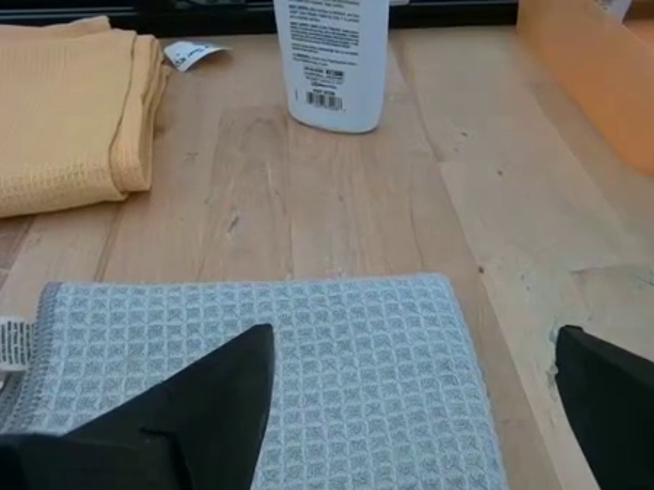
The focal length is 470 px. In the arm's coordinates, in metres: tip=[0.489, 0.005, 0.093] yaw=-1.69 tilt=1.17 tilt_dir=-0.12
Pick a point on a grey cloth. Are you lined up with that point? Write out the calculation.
Grey cloth: at (382, 457)
Spot straight below the gripper: (409, 465)
Offset right in the image ≈ -0.009 m
Offset up in the image ≈ 0.003 m
Image right, in the arm's axes = (cos(yaw), sin(yaw)) = (cos(-1.69), sin(-1.69)) = (-0.119, -0.993)
Image up, in the arm's axes = (-sin(yaw), cos(yaw)) = (0.993, -0.119)
Move = offset right × image right + offset up × image up = -0.009 × (-0.119, -0.993) + 0.003 × (0.993, -0.119) = (0.004, 0.009) m
Goal = tip + move = (0.489, 0.005) + (0.004, 0.009) = (0.493, 0.014) m
Distance to move = √(0.004² + 0.009²) = 0.010 m
Lined up (within 0.02 m)? 0.010 < 0.02, so yes
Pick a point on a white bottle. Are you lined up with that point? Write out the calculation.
White bottle: at (331, 29)
Spot straight below the gripper: (409, 465)
Offset right in the image ≈ -0.036 m
Offset up in the image ≈ 0.228 m
Image right, in the arm's axes = (cos(yaw), sin(yaw)) = (cos(-1.69), sin(-1.69)) = (-0.119, -0.993)
Image up, in the arm's axes = (-sin(yaw), cos(yaw)) = (0.993, -0.119)
Move = offset right × image right + offset up × image up = -0.036 × (-0.119, -0.993) + 0.228 × (0.993, -0.119) = (0.231, 0.009) m
Goal = tip + move = (0.489, 0.005) + (0.231, 0.009) = (0.720, 0.014) m
Distance to move = √(0.231² + 0.009²) = 0.231 m
Lined up (within 0.02 m)? 0.231 ≥ 0.02, so no
